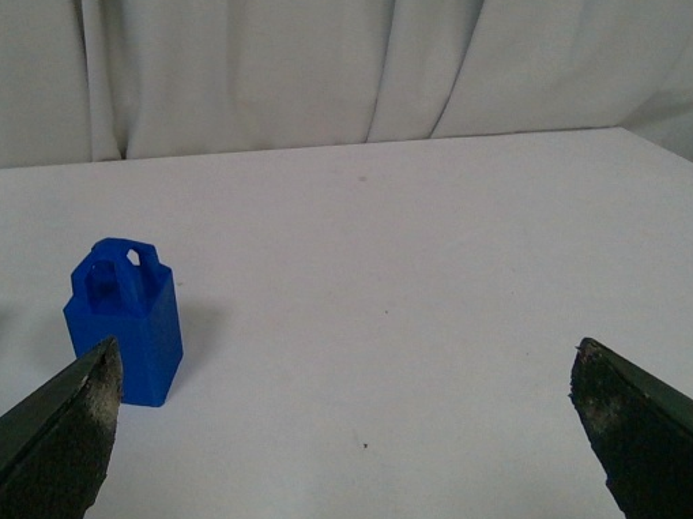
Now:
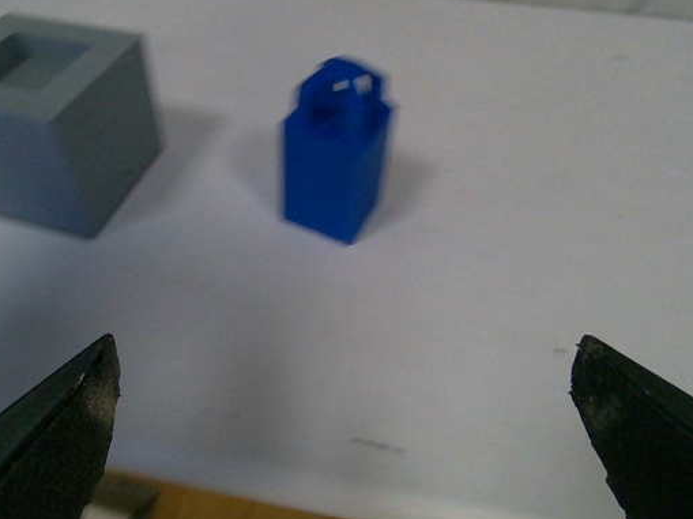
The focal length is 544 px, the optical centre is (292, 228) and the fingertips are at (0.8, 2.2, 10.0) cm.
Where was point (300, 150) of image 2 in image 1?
[88, 330]
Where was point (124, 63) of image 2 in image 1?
out of view
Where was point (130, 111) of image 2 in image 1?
out of view
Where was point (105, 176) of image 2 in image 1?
out of view
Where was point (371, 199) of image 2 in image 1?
[173, 356]
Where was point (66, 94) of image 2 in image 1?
out of view
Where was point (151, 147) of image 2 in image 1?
out of view
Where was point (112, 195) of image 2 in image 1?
out of view
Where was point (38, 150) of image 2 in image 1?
out of view
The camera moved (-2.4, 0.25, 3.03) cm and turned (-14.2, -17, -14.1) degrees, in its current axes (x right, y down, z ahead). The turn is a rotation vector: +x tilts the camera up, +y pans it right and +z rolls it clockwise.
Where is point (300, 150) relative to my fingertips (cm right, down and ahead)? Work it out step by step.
Same point in image 1: (88, 330)
Lens distortion: small
Without the rotation = (88, 330) rotated by (14.2, 17, 14.1) degrees = (257, 162)
Parallax in x = 257 - 300 = -43 px
Pixels from centre = 257 - 292 = -35 px
Depth = (focal length * move right - pixels from centre * move ahead) / parallax = (544 * (-2.4) - (-35) * 3.03) / (-43) = (-1305.6 - (-106.05)) / (-43) = -1199.55 / (-43) = 27.9 cm
Right of the camera = (x - centre x) * depth / focal length = (300 - 292) * 27.9 / 544 = 0.4 cm
Down from the camera = (y - centre y) * depth / focal length = (150 - 228) * 27.9 / 544 = -4.0 cm
Offset = (right, down, depth) - fingertips = (0.4, -4.0, 27.9) - (0.8, 2.2, 10.0) = (-0.4, -6.2, 17.9) cm
Between the fingers? no
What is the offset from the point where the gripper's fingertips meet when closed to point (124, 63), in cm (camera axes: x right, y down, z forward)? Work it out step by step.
Same point in image 1: out of view, so can't triangulate
Depth ≈ 29.2 cm
Right of the camera = (x - centre x) * depth / focal length = (124 - 292) * 29.2 / 544 = -9.0 cm
Down from the camera = (y - centre y) * depth / focal length = (63 - 228) * 29.2 / 544 = -8.9 cm
Offset = (right, down, depth) - fingertips = (-9.0, -8.9, 29.2) - (0.8, 2.2, 10.0) = (-9.8, -11.1, 19.2) cm
Between the fingers? no
